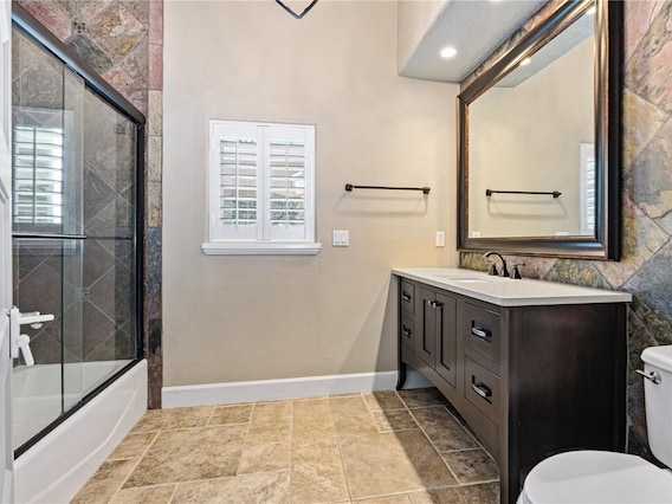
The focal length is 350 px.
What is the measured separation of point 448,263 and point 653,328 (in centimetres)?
146

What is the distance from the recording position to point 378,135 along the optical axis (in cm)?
258

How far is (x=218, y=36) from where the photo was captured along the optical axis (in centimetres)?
240

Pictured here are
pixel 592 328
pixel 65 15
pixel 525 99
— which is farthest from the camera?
pixel 65 15

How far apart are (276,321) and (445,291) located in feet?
4.02

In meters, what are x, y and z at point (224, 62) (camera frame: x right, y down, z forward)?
(-0.75, -1.28, 2.41)

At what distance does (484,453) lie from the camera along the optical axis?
1783 millimetres

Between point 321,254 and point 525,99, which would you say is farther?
point 321,254

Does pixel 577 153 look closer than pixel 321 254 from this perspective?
Yes

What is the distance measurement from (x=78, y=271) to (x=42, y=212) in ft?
1.25

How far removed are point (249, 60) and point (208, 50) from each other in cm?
26

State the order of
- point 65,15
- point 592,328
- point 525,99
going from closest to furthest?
point 592,328 → point 525,99 → point 65,15

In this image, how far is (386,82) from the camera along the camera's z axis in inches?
102

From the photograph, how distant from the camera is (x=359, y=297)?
258cm

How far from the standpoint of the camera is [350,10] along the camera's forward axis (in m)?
2.53

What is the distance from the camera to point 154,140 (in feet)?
7.70

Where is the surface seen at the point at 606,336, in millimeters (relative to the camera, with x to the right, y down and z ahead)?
(1103, 345, 1378)

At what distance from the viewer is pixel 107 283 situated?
223 centimetres

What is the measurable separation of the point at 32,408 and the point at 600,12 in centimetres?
304

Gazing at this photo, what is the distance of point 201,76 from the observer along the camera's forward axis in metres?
2.39

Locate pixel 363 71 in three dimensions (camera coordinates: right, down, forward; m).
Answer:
(0.21, -1.32, 2.56)

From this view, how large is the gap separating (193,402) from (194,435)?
40 cm

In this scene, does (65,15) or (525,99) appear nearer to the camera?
(525,99)
